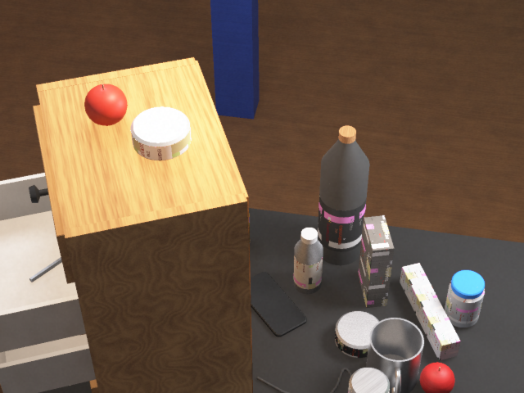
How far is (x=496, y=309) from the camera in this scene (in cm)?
188.9

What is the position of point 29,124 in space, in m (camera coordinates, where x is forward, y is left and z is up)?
(3.524, 0.810, 0.253)

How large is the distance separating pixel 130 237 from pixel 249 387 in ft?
1.496

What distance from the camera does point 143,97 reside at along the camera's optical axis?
60.76 inches

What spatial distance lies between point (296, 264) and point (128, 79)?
51.0cm

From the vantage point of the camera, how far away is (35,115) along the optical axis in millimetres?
1543

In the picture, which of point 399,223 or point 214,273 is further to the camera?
point 399,223

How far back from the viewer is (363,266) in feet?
6.155

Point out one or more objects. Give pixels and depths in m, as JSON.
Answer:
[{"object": "can", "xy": [354, 333], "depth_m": 1.809}]

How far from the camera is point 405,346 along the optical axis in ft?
5.854

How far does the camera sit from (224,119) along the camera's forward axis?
11.588 ft

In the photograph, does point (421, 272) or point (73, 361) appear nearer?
point (73, 361)

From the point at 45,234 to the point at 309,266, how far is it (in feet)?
1.599

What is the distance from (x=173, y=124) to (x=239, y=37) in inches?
74.22

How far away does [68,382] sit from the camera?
1.608 metres

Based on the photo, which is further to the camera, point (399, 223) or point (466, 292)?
point (399, 223)

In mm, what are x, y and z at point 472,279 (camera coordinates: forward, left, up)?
(1812, -378, -149)

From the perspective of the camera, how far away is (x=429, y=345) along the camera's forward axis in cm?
183.3
